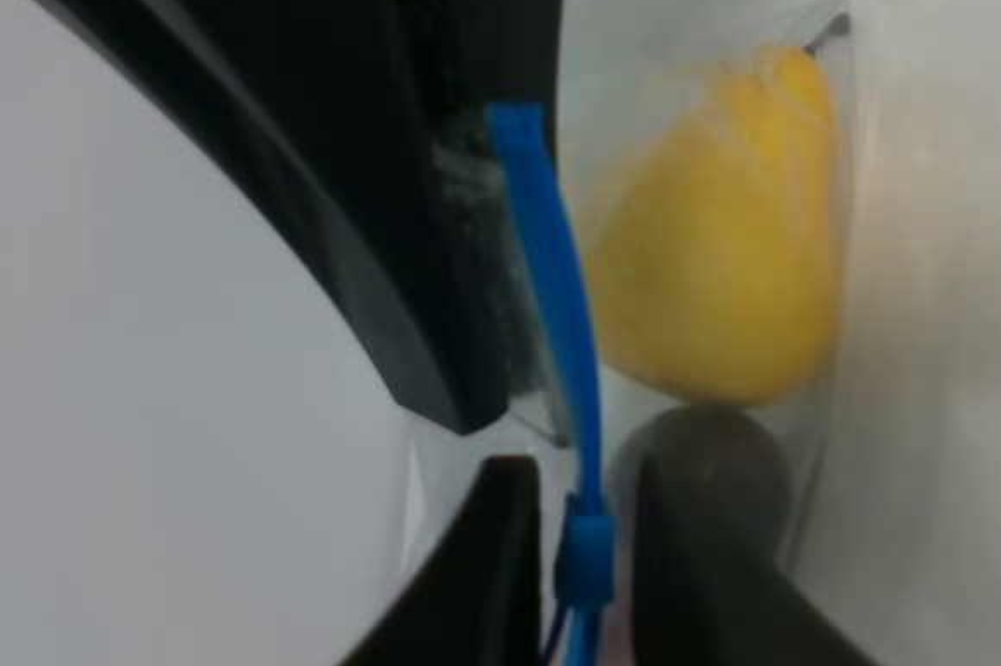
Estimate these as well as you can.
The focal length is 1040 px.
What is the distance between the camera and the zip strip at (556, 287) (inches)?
4.4
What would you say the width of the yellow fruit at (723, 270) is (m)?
0.050
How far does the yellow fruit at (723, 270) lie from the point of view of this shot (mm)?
210
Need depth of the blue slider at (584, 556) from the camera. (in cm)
11.9
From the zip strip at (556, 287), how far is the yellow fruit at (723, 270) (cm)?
10.3
